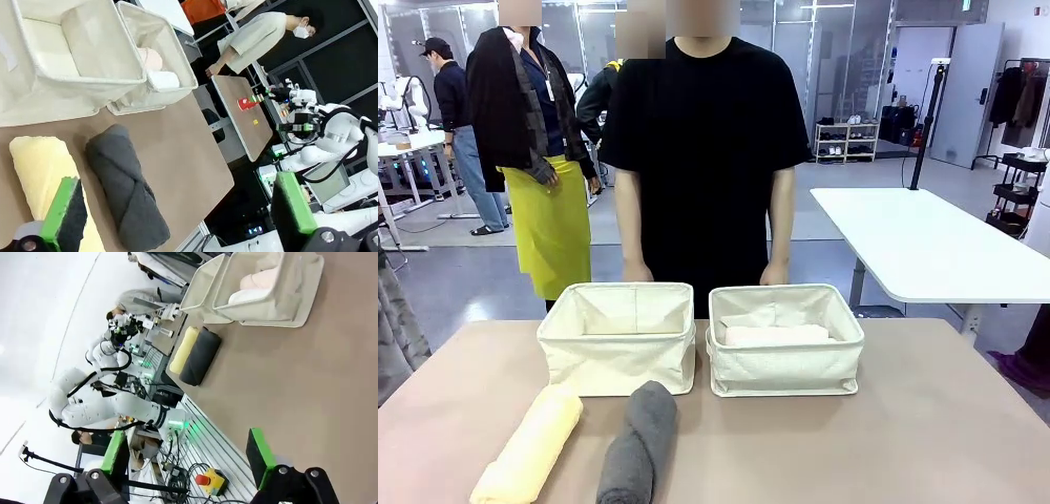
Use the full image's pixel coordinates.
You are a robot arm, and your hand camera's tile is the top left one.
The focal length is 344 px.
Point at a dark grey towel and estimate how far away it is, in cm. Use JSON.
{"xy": [123, 187], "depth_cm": 52.2}
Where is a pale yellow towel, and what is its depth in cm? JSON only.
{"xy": [38, 173], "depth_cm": 39.3}
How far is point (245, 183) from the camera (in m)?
2.029
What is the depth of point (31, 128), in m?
0.486
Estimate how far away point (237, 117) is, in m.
2.122
